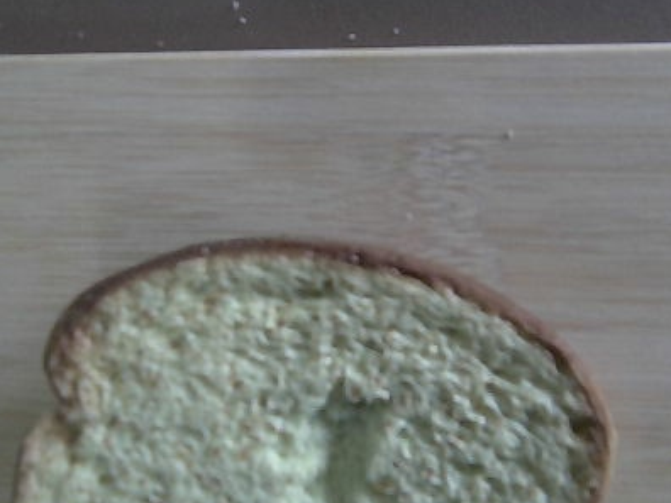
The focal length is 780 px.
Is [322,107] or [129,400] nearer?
[129,400]

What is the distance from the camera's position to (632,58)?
0.147m

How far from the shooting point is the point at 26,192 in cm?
17.2

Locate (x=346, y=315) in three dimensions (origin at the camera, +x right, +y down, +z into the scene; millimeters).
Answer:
(2, 11, 133)

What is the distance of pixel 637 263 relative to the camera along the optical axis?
0.487 ft

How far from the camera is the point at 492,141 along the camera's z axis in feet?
0.502

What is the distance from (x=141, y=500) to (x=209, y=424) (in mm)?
17

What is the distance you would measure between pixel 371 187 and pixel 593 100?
47 millimetres

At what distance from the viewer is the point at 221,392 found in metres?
0.133

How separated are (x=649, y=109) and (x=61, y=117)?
4.73 inches

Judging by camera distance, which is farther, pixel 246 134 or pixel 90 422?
pixel 246 134

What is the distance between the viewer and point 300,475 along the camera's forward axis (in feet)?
0.436

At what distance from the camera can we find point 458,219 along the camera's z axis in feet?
0.508

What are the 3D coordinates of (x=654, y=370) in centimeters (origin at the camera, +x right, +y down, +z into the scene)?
(6.2, 2.3, 14.9)

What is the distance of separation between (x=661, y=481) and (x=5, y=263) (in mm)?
143

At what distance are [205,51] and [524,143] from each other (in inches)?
2.68

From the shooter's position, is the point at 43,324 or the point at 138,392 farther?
the point at 43,324

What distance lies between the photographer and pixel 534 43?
0.541ft

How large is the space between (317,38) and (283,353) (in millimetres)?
77

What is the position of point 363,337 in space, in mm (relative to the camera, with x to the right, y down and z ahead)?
(5, 15, 133)

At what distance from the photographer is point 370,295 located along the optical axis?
133mm
